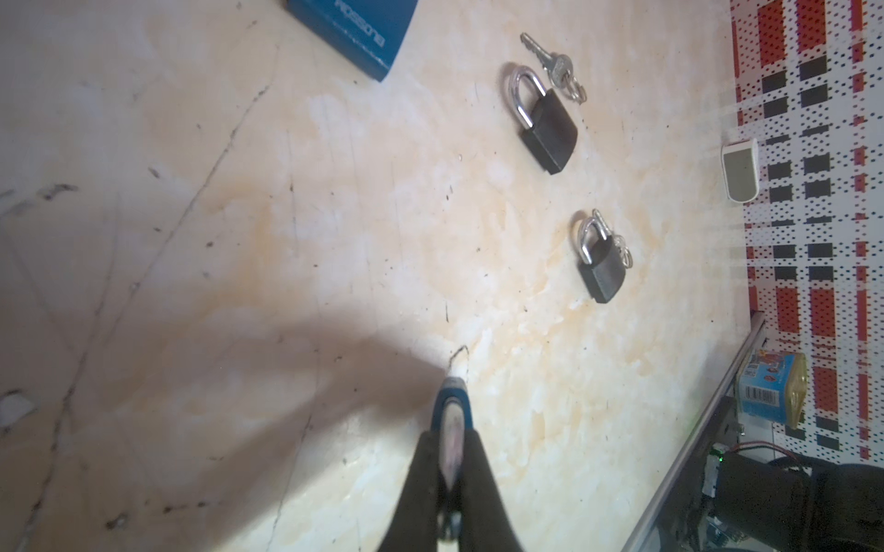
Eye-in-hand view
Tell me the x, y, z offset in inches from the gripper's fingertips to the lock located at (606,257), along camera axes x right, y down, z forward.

(3.9, -2.3, 4.0)

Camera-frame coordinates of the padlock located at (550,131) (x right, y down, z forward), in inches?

(2.1, -2.7, 6.5)

